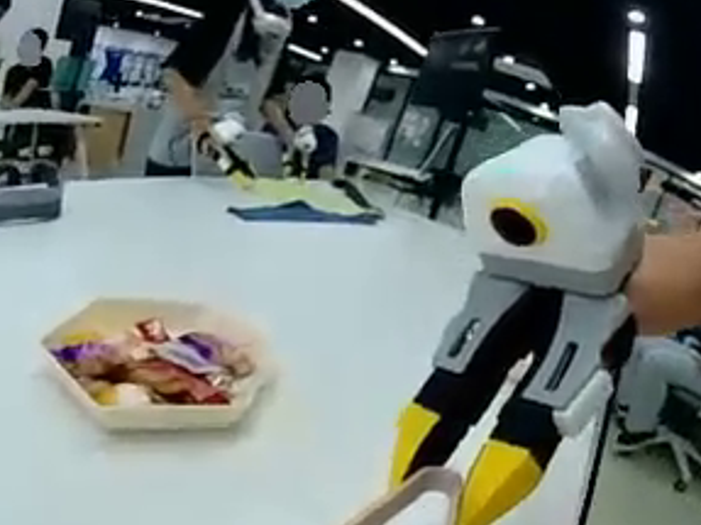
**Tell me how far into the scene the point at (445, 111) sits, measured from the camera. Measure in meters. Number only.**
1.993

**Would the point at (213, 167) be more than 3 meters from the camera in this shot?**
no

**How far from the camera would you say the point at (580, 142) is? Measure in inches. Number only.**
8.1

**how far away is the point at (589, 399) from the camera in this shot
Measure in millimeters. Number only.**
196

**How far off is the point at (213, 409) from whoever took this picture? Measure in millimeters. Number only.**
367

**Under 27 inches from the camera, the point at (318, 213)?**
no

